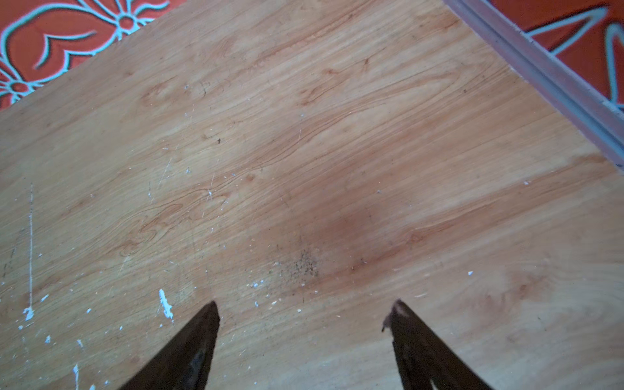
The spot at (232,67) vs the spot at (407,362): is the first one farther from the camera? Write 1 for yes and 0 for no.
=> 1
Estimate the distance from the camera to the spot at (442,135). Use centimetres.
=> 19.3 cm
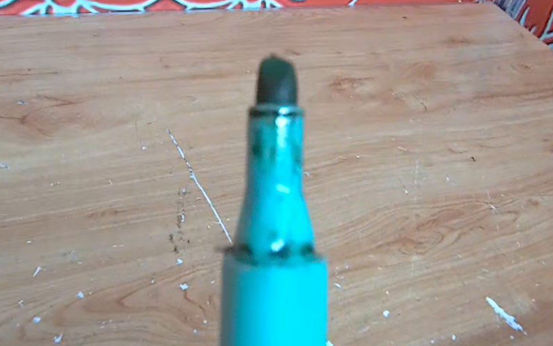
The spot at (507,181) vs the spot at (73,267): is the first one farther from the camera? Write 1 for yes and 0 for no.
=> 1
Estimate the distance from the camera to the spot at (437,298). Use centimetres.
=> 35.1 cm
